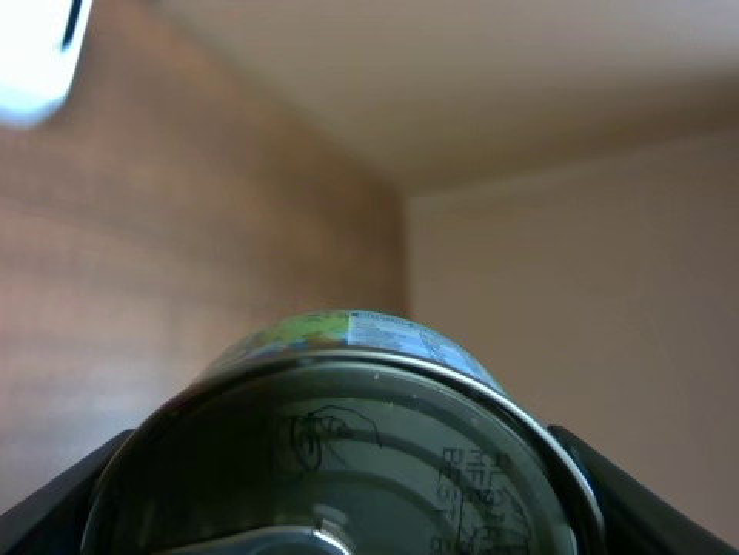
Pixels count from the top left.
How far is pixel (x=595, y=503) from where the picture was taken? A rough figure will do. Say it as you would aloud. Seven centimetres.
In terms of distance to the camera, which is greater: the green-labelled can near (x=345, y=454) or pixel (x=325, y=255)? Pixel (x=325, y=255).
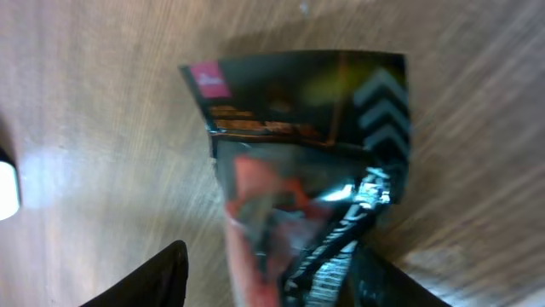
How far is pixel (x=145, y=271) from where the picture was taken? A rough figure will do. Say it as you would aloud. Seven centimetres.
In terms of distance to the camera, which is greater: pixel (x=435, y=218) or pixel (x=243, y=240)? Pixel (x=243, y=240).
